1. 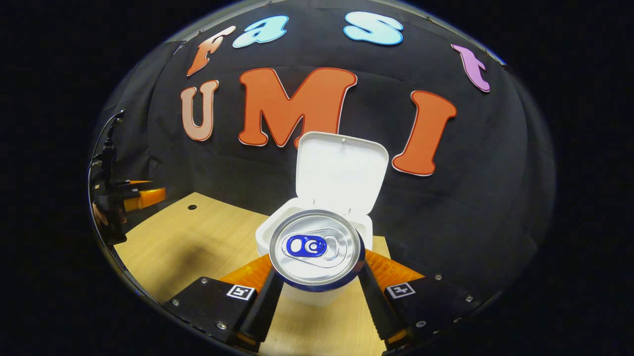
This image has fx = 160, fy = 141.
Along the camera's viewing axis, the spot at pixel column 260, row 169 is 53.3 cm out.
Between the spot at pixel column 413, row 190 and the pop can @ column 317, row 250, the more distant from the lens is the spot at pixel column 413, row 190.
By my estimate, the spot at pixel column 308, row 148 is 32.2 cm from the camera.
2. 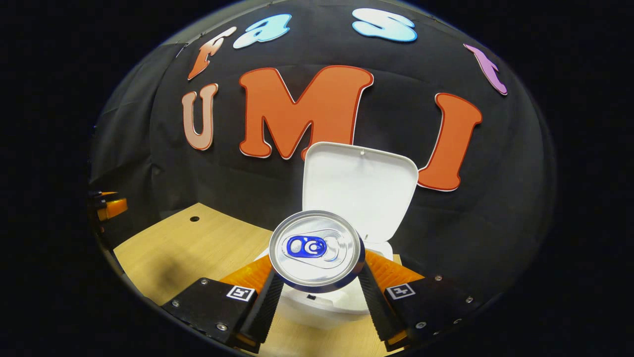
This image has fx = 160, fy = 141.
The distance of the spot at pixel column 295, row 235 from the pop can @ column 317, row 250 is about 2.1 cm.
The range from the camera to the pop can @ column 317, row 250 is 10.2 cm.
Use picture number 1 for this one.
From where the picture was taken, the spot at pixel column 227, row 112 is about 41.8 cm away.
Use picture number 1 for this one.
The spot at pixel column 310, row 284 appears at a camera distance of 8.7 cm.
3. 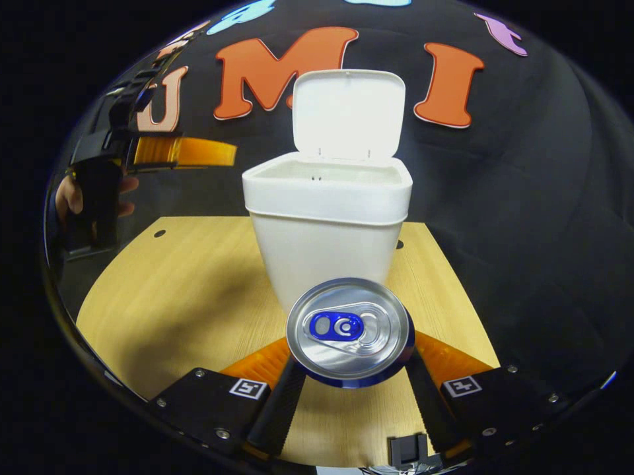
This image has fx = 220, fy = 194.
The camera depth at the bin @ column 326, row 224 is 21.7 cm.
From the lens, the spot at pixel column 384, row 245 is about 22.8 cm away.
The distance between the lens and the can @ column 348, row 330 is 10.1 cm.
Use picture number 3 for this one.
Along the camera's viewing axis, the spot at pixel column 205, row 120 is 43.0 cm out.
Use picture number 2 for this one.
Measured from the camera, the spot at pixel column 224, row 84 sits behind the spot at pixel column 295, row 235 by 21.6 cm.
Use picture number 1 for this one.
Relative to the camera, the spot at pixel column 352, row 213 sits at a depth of 34.9 cm.
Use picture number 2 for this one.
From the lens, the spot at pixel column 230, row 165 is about 48.1 cm away.
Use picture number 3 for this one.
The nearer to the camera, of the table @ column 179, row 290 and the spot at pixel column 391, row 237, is the spot at pixel column 391, row 237.
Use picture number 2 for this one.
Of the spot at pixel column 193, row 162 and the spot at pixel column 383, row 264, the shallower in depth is the spot at pixel column 383, row 264.
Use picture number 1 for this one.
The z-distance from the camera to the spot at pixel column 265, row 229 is 25.4 cm.
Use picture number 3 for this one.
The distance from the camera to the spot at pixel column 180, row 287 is 42.0 cm.
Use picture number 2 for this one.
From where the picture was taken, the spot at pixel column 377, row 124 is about 31.5 cm away.
